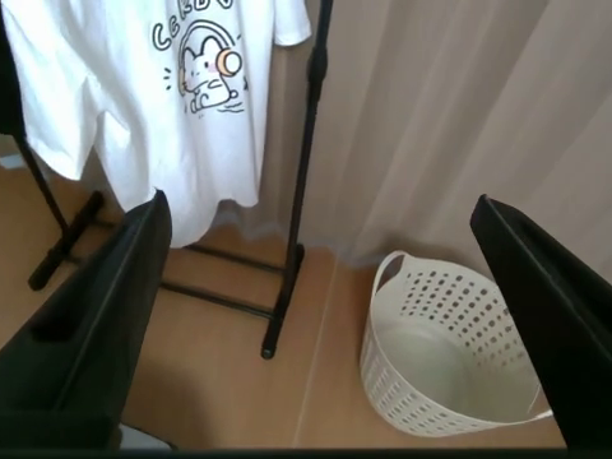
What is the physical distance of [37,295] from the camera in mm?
1168

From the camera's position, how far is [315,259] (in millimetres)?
1337

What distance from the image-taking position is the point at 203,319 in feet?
3.842

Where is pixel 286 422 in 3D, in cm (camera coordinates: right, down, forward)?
(-5.1, 49.8, 104.7)

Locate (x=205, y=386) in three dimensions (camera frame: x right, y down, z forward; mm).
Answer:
(-264, 416, 1067)

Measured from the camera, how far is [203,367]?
1094 mm

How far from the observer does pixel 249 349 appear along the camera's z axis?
1141 millimetres

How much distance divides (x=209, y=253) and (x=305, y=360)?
1.465ft

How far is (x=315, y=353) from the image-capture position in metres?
1.162

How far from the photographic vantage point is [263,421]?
40.96 inches

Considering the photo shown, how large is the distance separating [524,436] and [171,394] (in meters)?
0.930

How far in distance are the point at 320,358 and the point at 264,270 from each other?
0.318m

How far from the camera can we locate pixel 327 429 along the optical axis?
41.51 inches

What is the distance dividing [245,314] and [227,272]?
5.93 inches

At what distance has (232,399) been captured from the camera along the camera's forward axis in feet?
3.476

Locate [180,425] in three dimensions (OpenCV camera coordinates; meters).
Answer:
(-0.314, 0.490, 1.007)

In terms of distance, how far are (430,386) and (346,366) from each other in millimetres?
235

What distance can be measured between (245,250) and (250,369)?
0.381 meters
